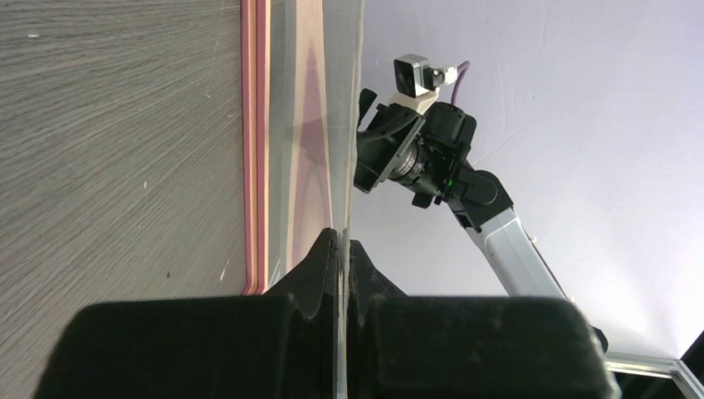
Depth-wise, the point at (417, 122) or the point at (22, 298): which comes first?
point at (22, 298)
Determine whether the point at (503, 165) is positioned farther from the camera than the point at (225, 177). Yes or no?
Yes
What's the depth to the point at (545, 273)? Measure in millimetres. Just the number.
451
